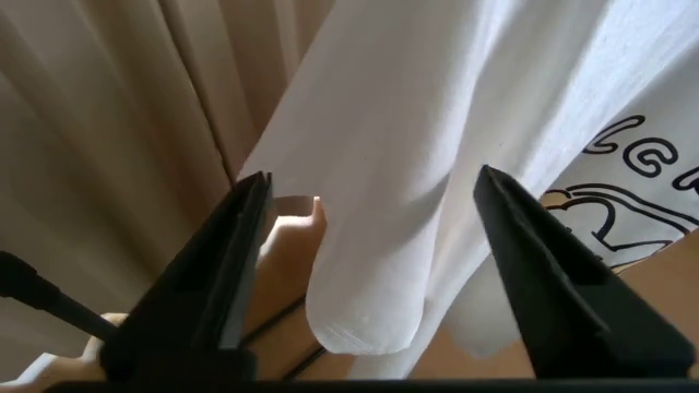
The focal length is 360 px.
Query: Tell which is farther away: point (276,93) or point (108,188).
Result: point (276,93)
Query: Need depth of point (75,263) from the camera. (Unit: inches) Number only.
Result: 31.8
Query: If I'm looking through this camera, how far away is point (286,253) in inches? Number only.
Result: 50.0
